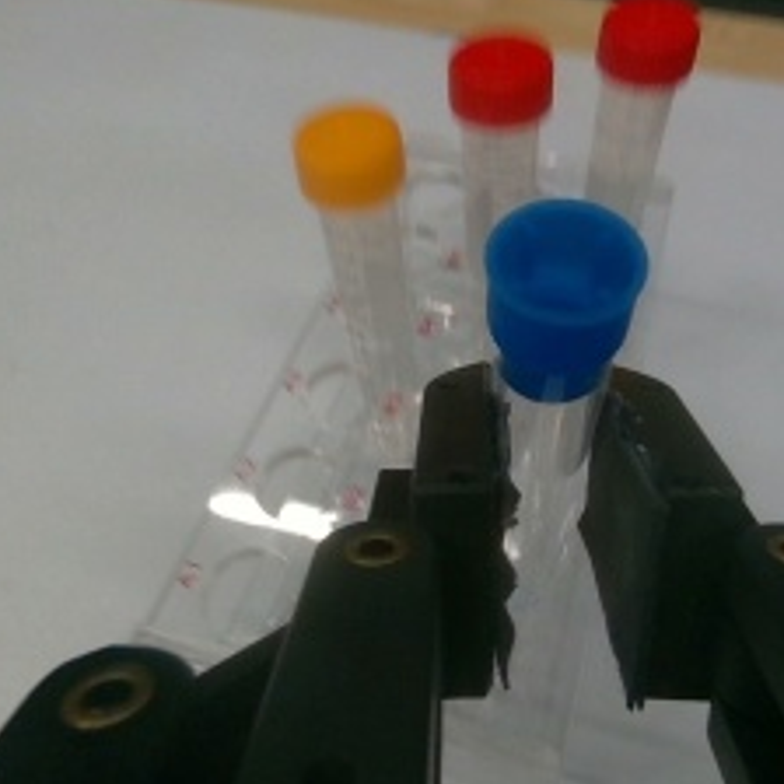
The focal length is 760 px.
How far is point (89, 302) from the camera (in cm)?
28.0
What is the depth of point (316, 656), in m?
0.058
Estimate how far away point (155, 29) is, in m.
0.391
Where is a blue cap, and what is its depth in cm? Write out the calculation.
Pixel: (565, 250)
Endpoints: (488, 301), (635, 301)
Apparent size = 635 - 488 = 147 px
Actual size: about 1.2 cm
Depth = focal length * actual size / apparent size = 760 * 1.2 / 147 = 6.2 cm
